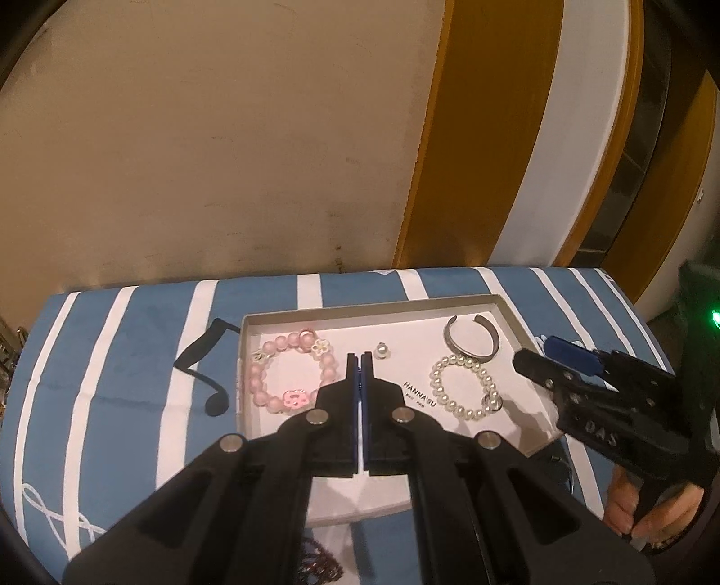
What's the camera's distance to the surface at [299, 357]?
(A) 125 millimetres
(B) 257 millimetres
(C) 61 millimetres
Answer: B
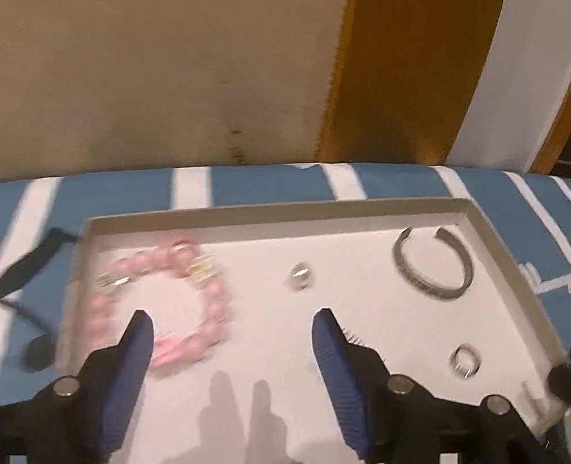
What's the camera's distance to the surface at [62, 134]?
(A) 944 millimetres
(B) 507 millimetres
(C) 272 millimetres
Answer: C
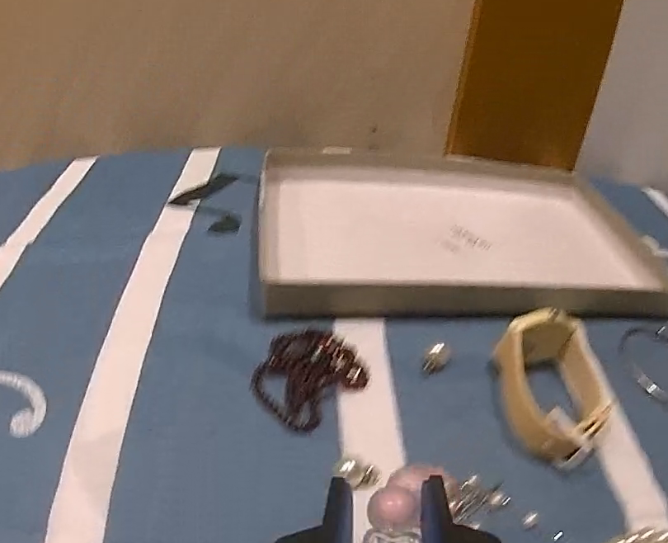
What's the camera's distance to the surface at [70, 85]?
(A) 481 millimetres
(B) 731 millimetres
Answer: A
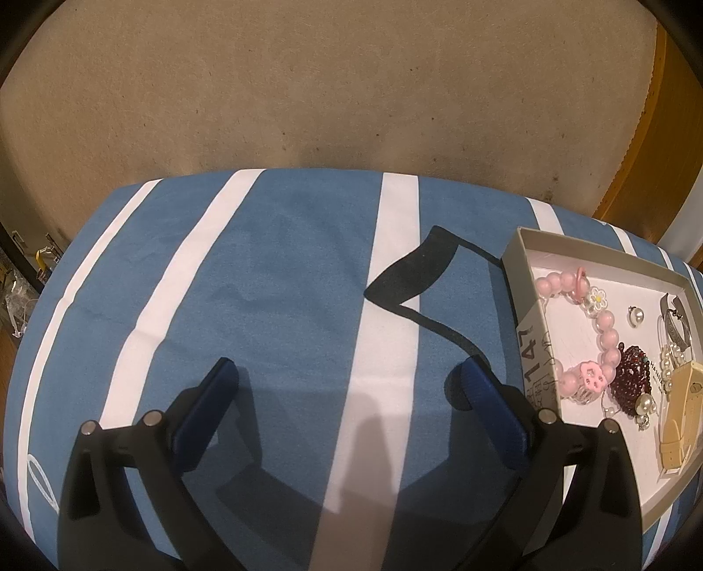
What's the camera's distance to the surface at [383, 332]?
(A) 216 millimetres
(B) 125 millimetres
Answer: B
